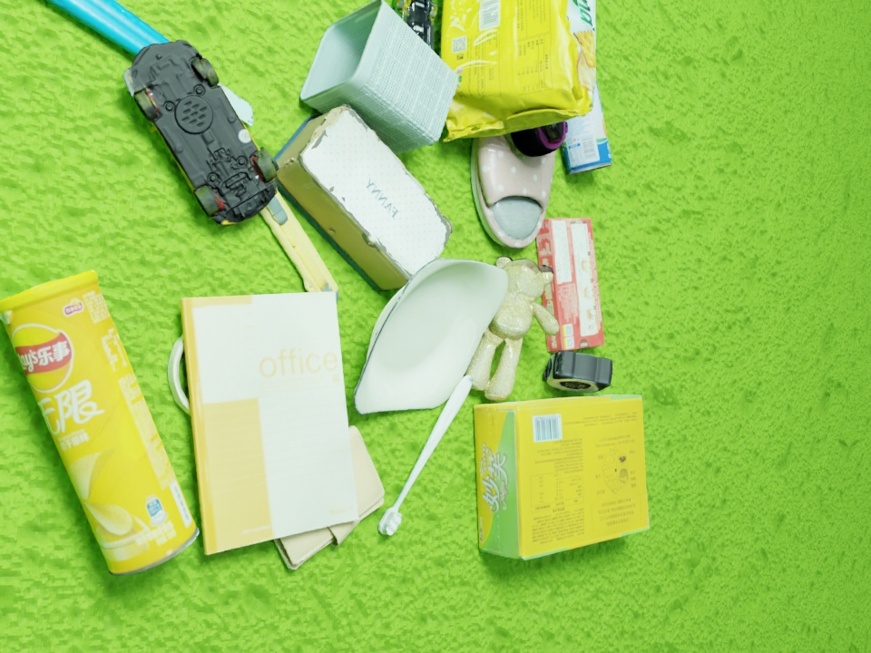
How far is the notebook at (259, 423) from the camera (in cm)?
70.4
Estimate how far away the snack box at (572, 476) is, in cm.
90.8
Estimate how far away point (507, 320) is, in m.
0.846
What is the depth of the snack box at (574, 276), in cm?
96.5
